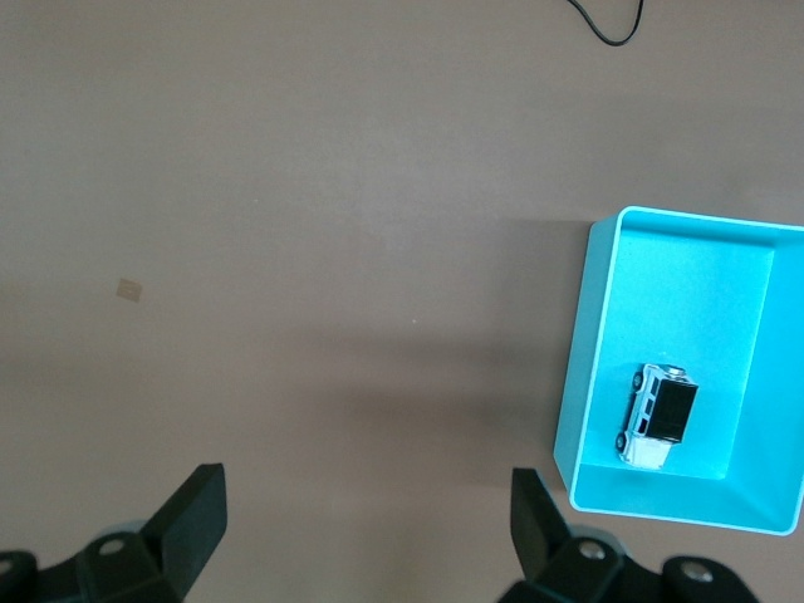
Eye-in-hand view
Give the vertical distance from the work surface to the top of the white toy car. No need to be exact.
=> 5 cm
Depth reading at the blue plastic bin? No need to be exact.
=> 58 cm
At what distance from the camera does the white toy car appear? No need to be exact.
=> 54 cm
